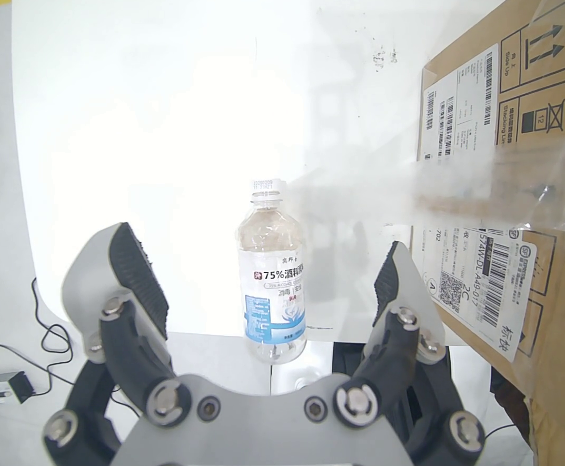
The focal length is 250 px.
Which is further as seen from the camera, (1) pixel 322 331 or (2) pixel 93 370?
(1) pixel 322 331

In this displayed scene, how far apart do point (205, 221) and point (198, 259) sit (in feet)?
0.150

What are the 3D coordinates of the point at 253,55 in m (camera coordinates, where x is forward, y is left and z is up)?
(0.245, 0.029, 0.179)

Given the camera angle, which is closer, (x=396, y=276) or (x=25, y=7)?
(x=396, y=276)

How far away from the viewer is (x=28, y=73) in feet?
0.771

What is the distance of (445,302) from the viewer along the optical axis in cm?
22.2

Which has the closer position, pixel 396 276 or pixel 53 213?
pixel 396 276

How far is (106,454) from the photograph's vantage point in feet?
0.188

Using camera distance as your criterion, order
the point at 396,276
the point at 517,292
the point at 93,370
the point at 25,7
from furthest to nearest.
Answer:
the point at 25,7, the point at 517,292, the point at 396,276, the point at 93,370

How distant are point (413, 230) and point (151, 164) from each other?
29.4 centimetres

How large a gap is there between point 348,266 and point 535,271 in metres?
0.169

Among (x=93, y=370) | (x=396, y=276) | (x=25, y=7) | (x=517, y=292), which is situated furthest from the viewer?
(x=25, y=7)

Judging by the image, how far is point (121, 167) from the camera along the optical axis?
26.3 centimetres

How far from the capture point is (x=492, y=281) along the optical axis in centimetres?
16.8

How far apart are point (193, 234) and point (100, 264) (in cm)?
19.7

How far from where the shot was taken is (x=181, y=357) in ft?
3.220

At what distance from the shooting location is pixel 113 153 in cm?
25.9

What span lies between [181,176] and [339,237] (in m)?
0.188

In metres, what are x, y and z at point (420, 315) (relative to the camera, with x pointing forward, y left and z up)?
(0.095, -0.051, -0.030)

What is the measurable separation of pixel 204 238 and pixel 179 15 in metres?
0.230

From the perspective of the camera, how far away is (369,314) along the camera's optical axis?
306mm

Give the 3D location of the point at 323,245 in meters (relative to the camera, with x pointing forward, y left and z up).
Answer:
(0.289, -0.046, -0.014)

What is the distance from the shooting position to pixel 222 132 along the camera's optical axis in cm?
26.0
